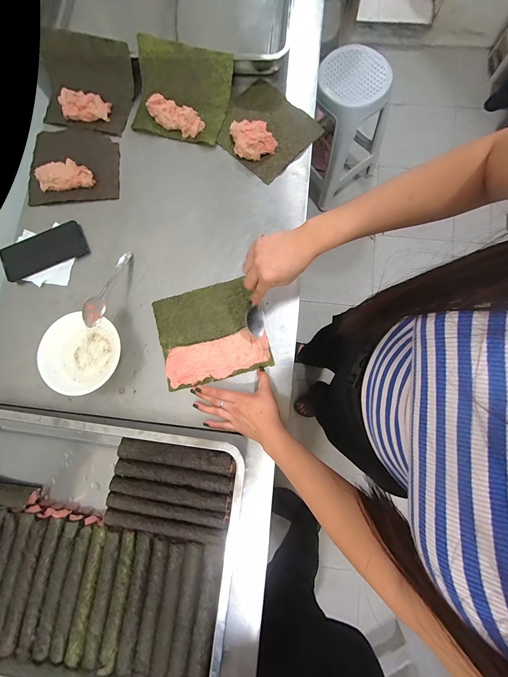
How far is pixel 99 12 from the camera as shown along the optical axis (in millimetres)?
750

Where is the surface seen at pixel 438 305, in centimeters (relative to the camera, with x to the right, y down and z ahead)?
(11.6, -2.0, 16.3)

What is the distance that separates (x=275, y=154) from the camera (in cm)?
55.1

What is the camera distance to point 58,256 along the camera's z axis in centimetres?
53.3

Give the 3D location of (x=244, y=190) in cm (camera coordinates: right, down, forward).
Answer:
(-2.0, -30.8, 54.1)

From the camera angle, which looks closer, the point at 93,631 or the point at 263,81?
the point at 93,631

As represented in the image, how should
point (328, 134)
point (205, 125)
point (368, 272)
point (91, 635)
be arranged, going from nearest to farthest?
point (91, 635) → point (205, 125) → point (368, 272) → point (328, 134)

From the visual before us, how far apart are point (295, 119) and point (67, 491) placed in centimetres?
85.5

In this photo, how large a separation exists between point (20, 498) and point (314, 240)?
63.0 centimetres

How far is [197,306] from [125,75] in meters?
0.53

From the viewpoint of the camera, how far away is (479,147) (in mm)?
259

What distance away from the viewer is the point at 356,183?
1.42m

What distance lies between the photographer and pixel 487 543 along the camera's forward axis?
0.417 ft

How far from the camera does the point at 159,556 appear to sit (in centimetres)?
41.9

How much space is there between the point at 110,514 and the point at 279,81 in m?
0.94

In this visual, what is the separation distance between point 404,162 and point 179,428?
6.146 ft

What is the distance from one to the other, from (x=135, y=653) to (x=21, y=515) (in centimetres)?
28.3

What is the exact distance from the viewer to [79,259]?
21.05 inches

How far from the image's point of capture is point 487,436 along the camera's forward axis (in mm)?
133

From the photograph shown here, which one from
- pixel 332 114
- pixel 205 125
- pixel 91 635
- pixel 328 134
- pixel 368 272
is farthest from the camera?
pixel 328 134

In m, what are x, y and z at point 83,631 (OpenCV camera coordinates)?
(-0.266, 0.458, 0.406)

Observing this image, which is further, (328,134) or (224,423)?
(328,134)

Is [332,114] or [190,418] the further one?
[332,114]
